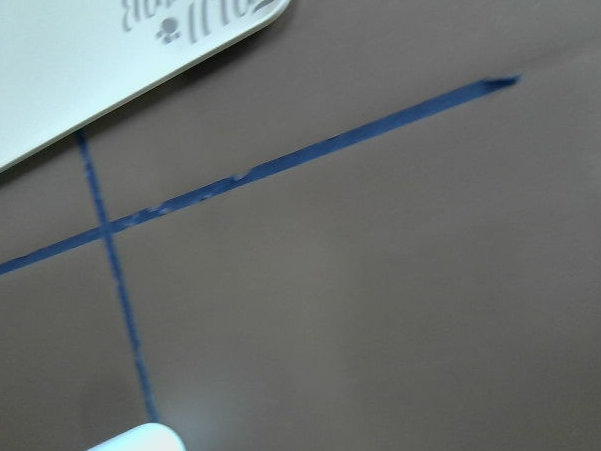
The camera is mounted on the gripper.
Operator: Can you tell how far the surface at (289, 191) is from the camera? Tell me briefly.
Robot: The surface at (289, 191) has a depth from the camera of 33.1 centimeters.
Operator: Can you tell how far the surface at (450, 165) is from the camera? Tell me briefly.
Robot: The surface at (450, 165) has a depth from the camera of 29.7 centimeters.
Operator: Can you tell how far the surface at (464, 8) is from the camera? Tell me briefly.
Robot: The surface at (464, 8) has a depth from the camera of 29.0 centimeters.
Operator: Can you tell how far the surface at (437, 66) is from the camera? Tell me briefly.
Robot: The surface at (437, 66) has a depth from the camera of 29.7 centimeters.
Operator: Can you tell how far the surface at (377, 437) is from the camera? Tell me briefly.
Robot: The surface at (377, 437) has a depth from the camera of 31.9 centimeters.
